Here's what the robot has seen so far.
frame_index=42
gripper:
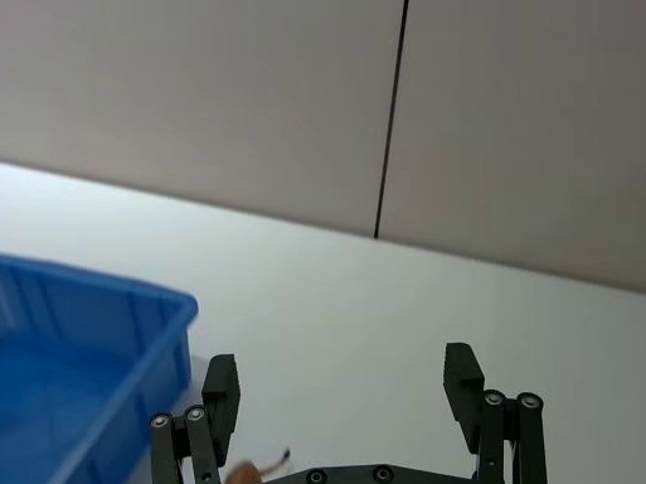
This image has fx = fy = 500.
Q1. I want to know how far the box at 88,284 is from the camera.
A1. Approximately 354 mm

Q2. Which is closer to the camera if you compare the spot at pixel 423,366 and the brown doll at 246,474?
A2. The brown doll at 246,474

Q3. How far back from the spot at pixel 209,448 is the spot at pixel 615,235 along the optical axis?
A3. Approximately 341 mm

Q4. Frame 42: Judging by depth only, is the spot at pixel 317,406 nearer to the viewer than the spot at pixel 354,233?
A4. Yes

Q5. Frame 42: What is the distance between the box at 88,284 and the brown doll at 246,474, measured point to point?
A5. Approximately 182 mm

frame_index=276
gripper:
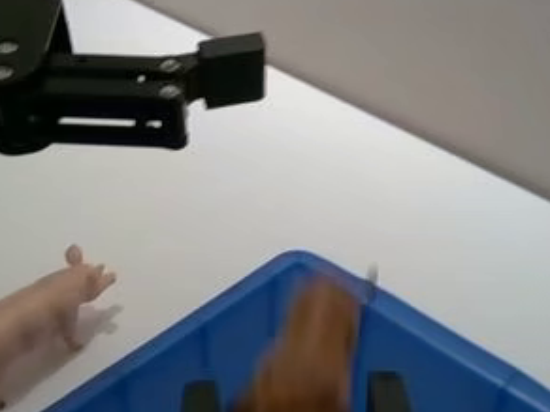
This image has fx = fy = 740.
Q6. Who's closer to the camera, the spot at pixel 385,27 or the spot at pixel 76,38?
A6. The spot at pixel 385,27

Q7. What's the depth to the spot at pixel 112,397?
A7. Approximately 308 mm

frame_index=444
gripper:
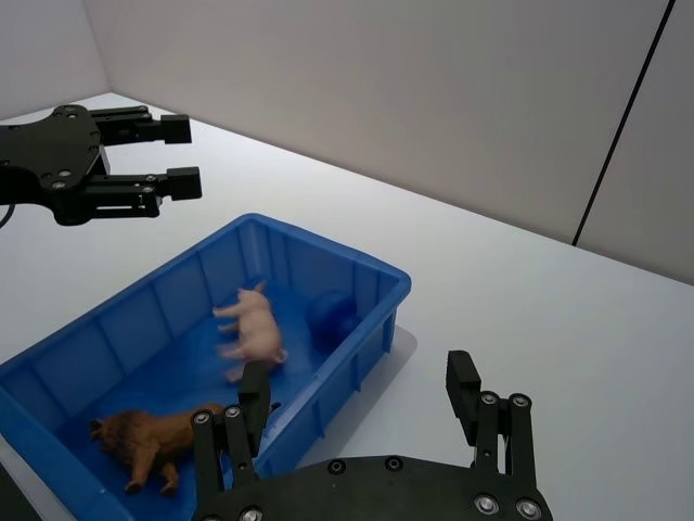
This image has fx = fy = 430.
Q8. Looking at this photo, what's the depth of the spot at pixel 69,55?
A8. Approximately 863 mm

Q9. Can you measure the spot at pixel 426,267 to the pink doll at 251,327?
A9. Approximately 200 mm

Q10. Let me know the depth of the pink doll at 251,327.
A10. Approximately 344 mm

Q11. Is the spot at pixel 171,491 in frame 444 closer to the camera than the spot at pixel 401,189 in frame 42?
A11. Yes

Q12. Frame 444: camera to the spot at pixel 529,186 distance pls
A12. Approximately 488 mm

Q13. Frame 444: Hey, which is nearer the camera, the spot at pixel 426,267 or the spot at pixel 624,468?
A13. The spot at pixel 624,468

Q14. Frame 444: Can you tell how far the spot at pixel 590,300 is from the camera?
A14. Approximately 410 mm

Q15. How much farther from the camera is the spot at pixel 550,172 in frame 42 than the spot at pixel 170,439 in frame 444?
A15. 196 mm

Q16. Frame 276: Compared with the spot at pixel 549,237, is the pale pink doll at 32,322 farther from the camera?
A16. No

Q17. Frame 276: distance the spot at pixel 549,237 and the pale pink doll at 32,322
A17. Approximately 339 mm

